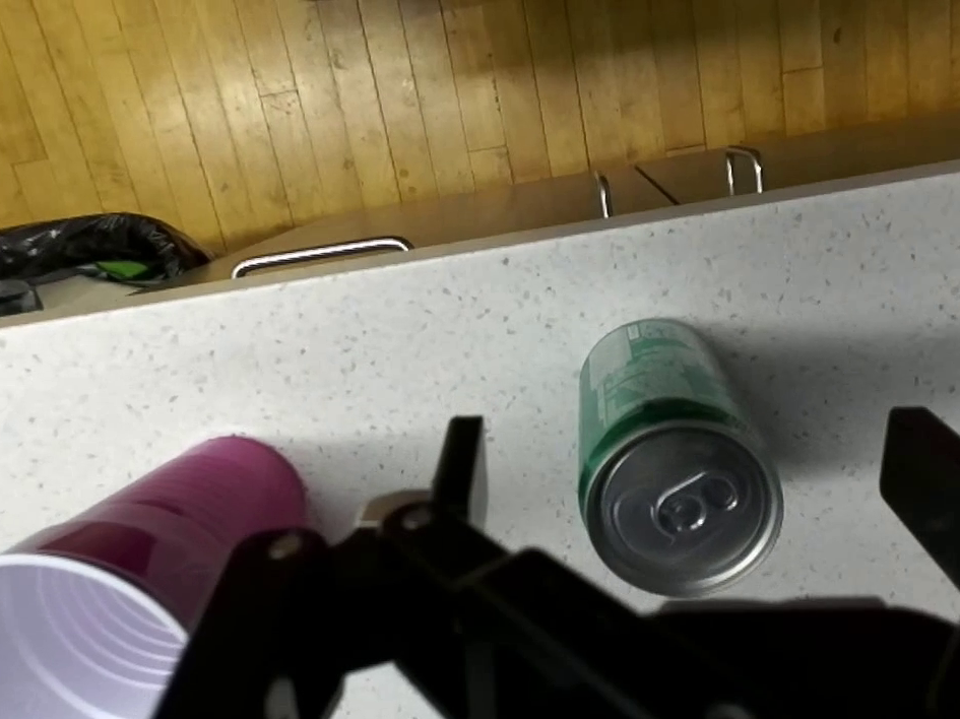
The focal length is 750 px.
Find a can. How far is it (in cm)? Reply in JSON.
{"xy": [682, 496], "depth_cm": 19.8}
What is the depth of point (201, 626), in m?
0.093
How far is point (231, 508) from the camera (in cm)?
26.1
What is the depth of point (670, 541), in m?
0.202
